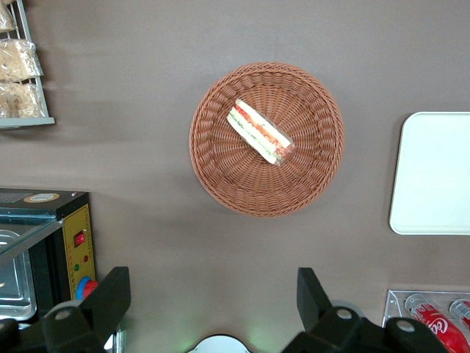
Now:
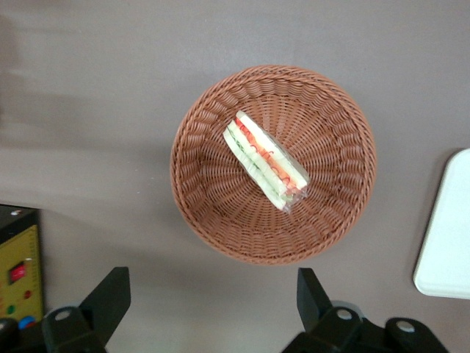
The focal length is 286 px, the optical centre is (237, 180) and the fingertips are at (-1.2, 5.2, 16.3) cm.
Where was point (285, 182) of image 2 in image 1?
[275, 144]
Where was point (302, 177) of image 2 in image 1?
[286, 139]
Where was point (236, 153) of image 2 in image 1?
[237, 129]
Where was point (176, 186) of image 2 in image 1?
[195, 160]
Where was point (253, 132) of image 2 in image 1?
[249, 113]
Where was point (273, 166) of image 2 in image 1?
[265, 134]
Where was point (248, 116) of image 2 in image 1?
[244, 102]
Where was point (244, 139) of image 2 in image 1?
[243, 119]
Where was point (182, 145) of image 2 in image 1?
[197, 128]
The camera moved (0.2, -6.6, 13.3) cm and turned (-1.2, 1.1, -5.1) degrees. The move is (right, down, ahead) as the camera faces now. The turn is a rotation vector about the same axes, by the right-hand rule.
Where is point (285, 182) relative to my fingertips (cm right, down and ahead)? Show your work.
Match in image 1: (275, 144)
Lens distortion: small
Without the rotation = (275, 144) rotated by (1.2, -1.1, 5.1) degrees = (273, 141)
Shift in y = 141 − 182 = -41 px
Pixels from centre = 141 − 180 = -39 px
Depth = (focal length × move down − pixels from centre × move ahead) ÷ shift = (286 × (-6.6) − (-39) × 13.3) ÷ (-41) = (-1887.6 − (-518.7)) ÷ (-41) = -1368.9 ÷ (-41) = 33.4 cm
Right of the camera = (x − centre x) × depth ÷ focal length = (285 − 237) × 33.4 ÷ 286 = 5.6 cm
Down from the camera = (y − centre y) × depth ÷ focal length = (182 − 180) × 33.4 ÷ 286 = 0.2 cm
Offset = (right, down, depth) − fingertips = (5.6, 0.2, 33.4) − (-1.2, 5.2, 16.3) = (6.8, -5.0, 17.1) cm
Would closing now pinch that exact spot? no
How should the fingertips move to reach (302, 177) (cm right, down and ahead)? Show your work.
Match in image 1: (286, 139)
Lens distortion: small
Without the rotation = (286, 139) rotated by (1.2, -1.1, 5.1) degrees = (284, 137)
Shift in y = 137 − 177 = -40 px
Pixels from centre = 137 − 180 = -43 px
Depth = (focal length × move down − pixels from centre × move ahead) ÷ shift = (286 × (-6.6) − (-43) × 13.3) ÷ (-40) = (-1887.6 − (-571.9)) ÷ (-40) = -1315.7 ÷ (-40) = 32.9 cm
Right of the camera = (x − centre x) × depth ÷ focal length = (302 − 237) × 32.9 ÷ 286 = 7.5 cm
Down from the camera = (y − centre y) × depth ÷ focal length = (177 − 180) × 32.9 ÷ 286 = -0.3 cm
Offset = (right, down, depth) − fingertips = (7.5, -0.3, 32.9) − (-1.2, 5.2, 16.3) = (8.7, -5.5, 16.6) cm
Would closing now pinch that exact spot? no
